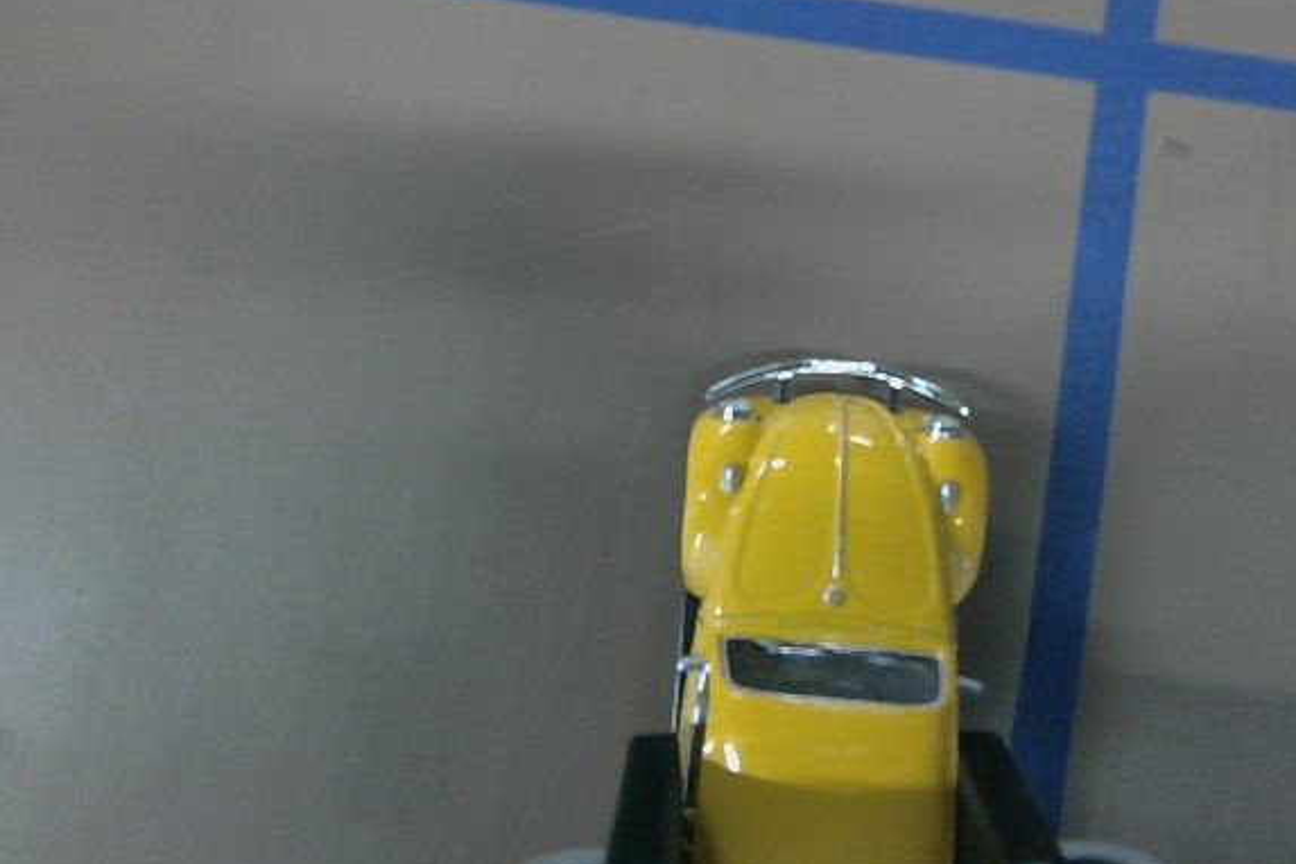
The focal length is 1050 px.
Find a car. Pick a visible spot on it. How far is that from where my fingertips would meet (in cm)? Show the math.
Where the fingertips would meet: pixel (811, 805), depth ≈ 16.0 cm
Car: pixel (831, 548), depth ≈ 14.9 cm
Forward = object depth − fingertip depth = 14.9 − 16.0 = -1.1 cm
Right of the fingertips ≈ 0.2 cm
Down from the fingertips ≈ -4.0 cm
Total distance = √(forward² + right² + down²) = √((-1.1)² + 0.2² + (-4.0)²) = 4.2 cm
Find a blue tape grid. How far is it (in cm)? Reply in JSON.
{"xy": [1122, 57], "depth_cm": 20.4}
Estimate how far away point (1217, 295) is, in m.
0.198
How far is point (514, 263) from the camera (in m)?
0.201
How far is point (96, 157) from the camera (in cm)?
20.5
